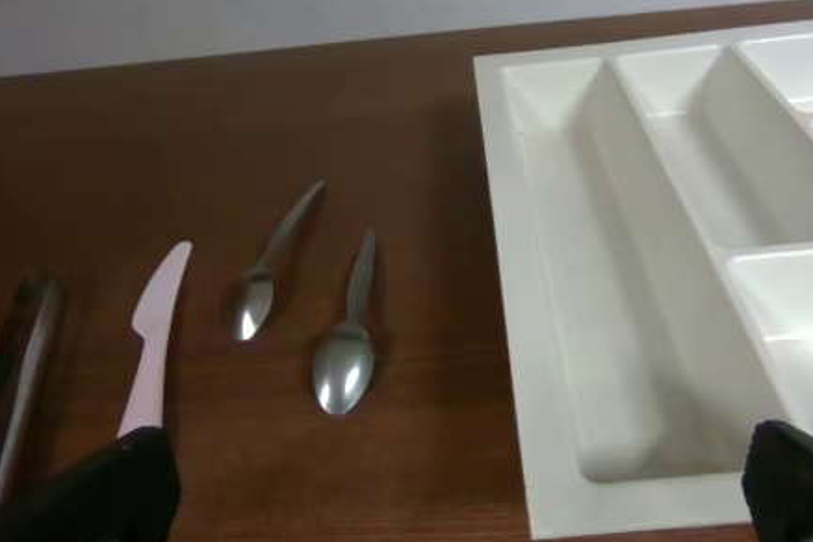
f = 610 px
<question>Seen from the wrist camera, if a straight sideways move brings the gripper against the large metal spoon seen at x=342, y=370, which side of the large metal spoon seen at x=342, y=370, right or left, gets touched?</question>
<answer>right</answer>
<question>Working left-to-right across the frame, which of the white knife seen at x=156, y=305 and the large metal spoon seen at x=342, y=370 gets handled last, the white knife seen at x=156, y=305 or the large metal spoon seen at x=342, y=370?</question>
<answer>the large metal spoon</answer>
